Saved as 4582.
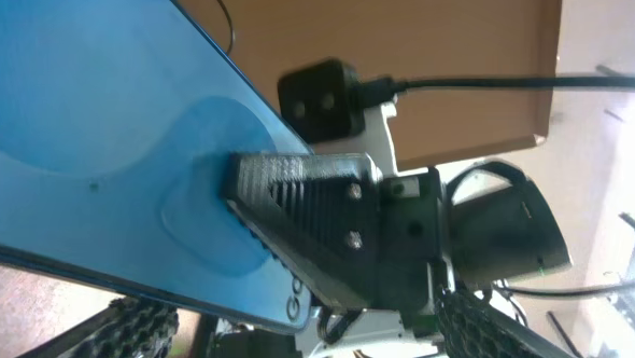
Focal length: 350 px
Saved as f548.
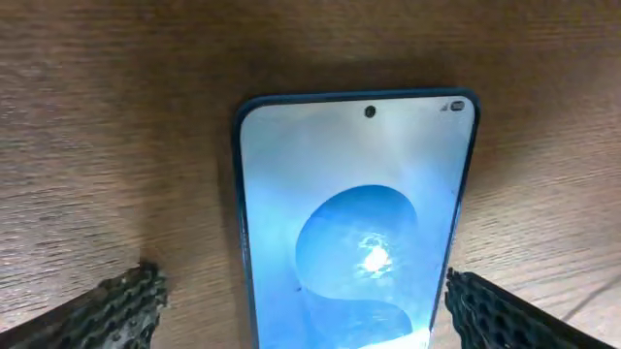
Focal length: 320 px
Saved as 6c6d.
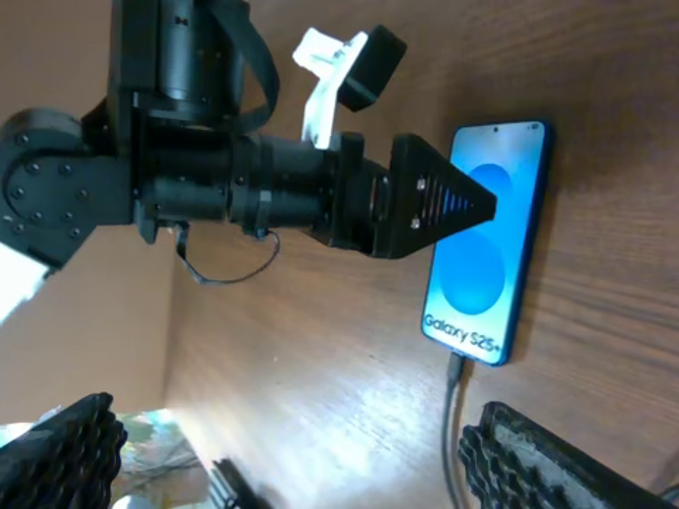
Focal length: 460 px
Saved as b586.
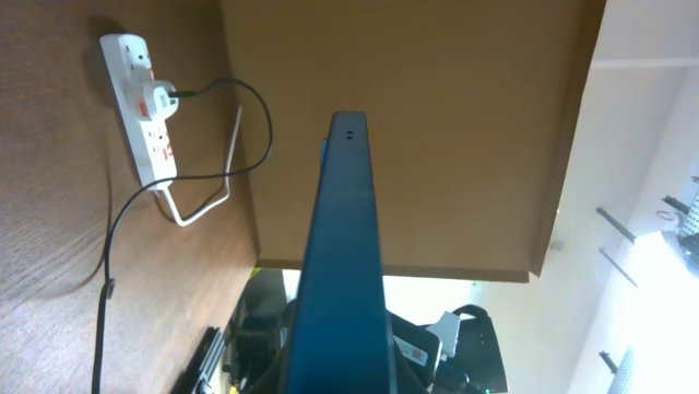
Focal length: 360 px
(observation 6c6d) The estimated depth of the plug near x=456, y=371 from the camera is 13.4 inches.
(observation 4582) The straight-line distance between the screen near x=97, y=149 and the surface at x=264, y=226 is 2.1 inches.
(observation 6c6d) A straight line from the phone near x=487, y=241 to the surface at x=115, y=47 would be 9.8 inches long.
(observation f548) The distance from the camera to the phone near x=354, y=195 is 3.8 inches.
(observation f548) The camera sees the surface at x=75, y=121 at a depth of 3.0 inches.
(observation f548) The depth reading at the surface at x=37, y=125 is 2.9 inches.
